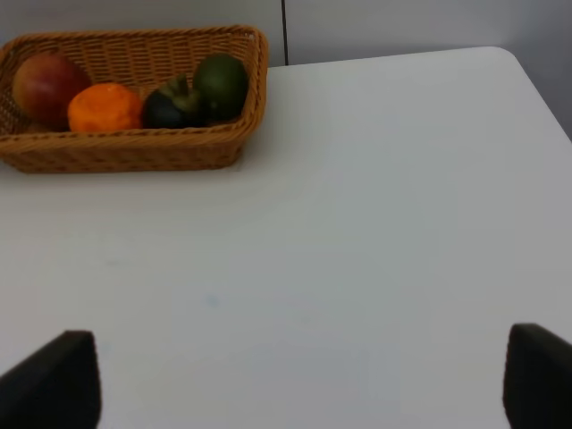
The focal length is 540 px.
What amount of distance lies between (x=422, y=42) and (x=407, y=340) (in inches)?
17.20

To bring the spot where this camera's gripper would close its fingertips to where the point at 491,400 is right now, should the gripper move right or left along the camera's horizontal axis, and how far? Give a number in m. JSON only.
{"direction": "right", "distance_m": 0.138}

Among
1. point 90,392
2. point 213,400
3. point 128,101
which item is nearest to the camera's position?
point 90,392

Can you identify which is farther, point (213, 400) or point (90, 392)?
point (213, 400)

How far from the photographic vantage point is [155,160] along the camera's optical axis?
529 millimetres

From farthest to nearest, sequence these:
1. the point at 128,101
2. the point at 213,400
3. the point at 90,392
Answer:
the point at 128,101 → the point at 213,400 → the point at 90,392

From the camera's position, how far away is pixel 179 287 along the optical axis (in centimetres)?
45.5

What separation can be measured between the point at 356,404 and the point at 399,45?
48.7 centimetres

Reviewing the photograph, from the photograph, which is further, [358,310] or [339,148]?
[339,148]

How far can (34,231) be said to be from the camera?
19.99 inches

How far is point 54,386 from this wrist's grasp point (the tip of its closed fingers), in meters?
0.05

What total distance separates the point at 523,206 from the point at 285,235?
0.714ft

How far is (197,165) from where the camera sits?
542mm

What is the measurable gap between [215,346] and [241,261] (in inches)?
3.26

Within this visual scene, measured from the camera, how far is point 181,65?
0.64m

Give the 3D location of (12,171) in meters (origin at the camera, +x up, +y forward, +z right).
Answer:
(0.049, 0.566, -0.283)

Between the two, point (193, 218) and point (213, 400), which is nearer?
point (213, 400)

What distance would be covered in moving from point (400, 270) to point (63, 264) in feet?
0.97

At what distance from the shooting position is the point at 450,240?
0.47 m

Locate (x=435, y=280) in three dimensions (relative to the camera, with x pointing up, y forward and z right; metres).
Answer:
(-0.051, 0.446, 0.125)

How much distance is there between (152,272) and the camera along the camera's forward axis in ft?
1.53

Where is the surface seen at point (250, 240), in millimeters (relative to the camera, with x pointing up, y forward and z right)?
(-21, 485, -30)

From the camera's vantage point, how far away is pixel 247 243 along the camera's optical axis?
0.48 m

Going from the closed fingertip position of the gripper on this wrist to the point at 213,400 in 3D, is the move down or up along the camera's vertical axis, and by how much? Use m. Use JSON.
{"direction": "down", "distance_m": 0.100}

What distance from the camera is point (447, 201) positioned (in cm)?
50.4

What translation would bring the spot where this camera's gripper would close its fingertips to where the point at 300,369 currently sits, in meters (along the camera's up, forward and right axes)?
(-0.081, 0.280, 0.007)

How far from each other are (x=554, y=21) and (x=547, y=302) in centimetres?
41.9
